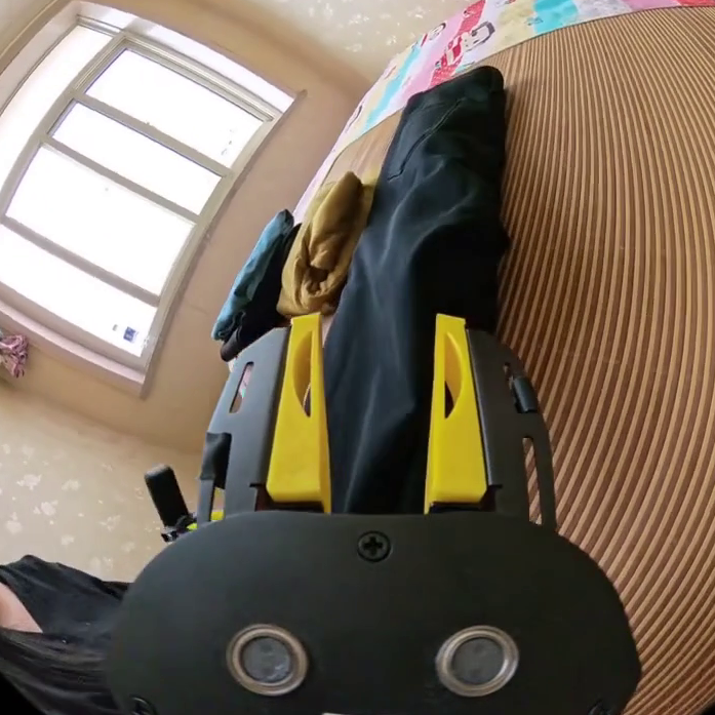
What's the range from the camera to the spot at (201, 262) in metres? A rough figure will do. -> 1.15 m
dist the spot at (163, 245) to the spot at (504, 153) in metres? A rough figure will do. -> 1.51 m
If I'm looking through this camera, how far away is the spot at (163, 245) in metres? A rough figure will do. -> 1.17 m
